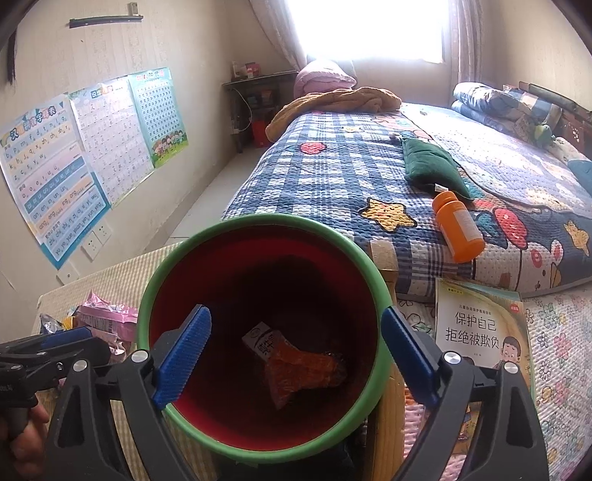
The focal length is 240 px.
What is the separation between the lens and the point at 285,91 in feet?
6.854

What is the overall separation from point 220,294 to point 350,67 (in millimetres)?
2396

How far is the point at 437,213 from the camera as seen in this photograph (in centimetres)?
34.0

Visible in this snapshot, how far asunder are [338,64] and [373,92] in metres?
1.189

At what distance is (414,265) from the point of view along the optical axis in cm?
31.9

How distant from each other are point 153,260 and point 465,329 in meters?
0.561

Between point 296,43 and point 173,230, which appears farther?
point 296,43

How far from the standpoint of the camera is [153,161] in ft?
3.630

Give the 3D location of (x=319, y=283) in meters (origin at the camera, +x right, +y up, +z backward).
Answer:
(0.031, -0.057, -0.309)

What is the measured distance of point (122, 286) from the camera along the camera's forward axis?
0.371 m

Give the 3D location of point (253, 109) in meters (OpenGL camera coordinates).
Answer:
(-0.420, 1.316, -2.095)

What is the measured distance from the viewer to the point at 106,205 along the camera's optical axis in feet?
2.637

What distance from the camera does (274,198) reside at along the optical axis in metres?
0.422

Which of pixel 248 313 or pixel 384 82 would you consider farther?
pixel 384 82

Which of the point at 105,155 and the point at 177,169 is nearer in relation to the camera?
the point at 105,155

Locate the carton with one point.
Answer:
(262,340)

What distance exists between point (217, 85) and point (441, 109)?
185.1 cm

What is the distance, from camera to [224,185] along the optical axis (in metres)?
1.665
